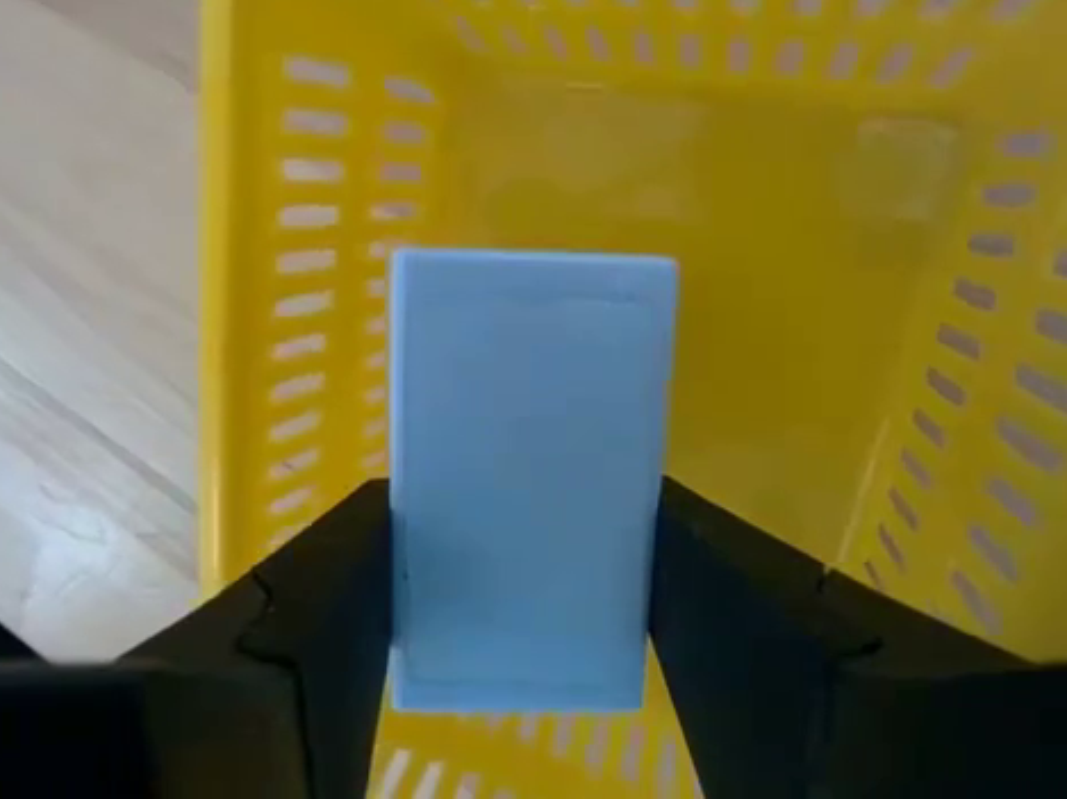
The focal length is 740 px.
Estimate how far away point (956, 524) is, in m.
0.11
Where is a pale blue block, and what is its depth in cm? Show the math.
Location: (531, 467)
Opposite edges: (533, 253), (533, 711)
Span in pixels = 711 − 253 = 458 px
Real span ≈ 5.8 cm
Distance = focal length × real span ÷ span in pixels = 740 × 5.8 ÷ 458 = 9.4 cm
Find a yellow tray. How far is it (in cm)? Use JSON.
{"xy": [1004, 438], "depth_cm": 9.8}
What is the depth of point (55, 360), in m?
0.20
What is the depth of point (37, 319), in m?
0.20
